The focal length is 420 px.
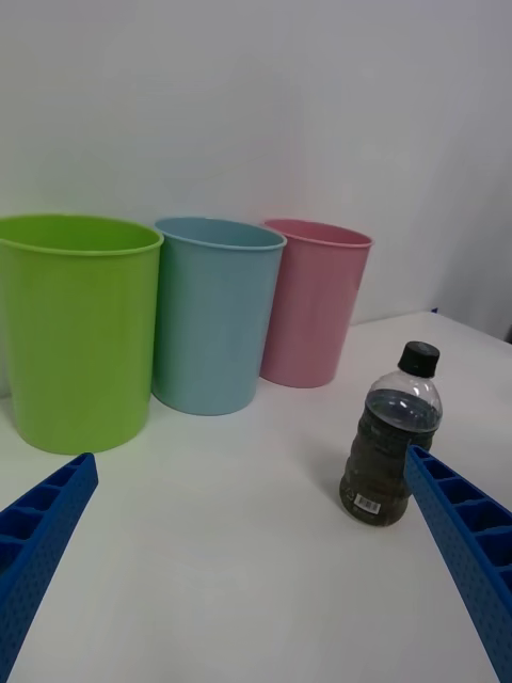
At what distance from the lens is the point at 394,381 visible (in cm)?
36.4

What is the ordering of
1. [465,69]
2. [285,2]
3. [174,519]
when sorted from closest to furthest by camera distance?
1. [174,519]
2. [285,2]
3. [465,69]

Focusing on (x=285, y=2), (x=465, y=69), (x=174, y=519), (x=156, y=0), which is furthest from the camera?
(x=465, y=69)

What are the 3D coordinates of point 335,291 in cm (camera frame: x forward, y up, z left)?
(55.9, 6.9, -10.8)

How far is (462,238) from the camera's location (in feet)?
3.270

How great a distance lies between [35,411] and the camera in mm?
396

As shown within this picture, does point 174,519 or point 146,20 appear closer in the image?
point 174,519

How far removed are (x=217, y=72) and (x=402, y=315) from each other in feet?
2.163

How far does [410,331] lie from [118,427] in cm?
66.9

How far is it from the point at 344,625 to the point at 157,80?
0.554m

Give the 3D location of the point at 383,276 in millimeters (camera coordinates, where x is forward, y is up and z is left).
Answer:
(877, 140, -270)

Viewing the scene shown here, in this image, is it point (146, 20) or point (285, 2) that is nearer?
point (146, 20)

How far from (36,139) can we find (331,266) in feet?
1.176

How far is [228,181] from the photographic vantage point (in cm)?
57.3

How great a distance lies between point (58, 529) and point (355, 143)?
0.720 metres

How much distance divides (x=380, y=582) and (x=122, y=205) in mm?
472

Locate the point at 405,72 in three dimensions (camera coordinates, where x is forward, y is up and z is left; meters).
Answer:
(0.678, 0.444, -0.247)

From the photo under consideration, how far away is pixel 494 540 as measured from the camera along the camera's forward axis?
0.331 feet

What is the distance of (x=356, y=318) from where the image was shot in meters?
0.878

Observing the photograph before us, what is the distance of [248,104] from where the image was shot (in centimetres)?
54.4

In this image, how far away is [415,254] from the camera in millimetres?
911

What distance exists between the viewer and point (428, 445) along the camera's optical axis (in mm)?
367

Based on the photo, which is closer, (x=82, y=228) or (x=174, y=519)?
(x=174, y=519)
